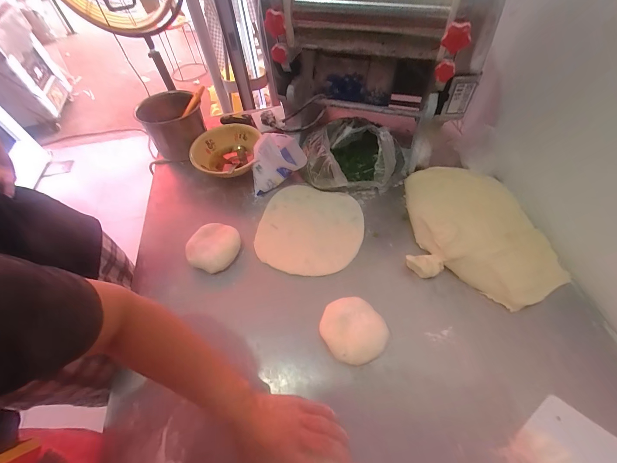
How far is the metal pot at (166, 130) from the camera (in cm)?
71.6
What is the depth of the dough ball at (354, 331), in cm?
45.0
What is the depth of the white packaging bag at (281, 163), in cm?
63.7
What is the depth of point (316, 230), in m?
0.596
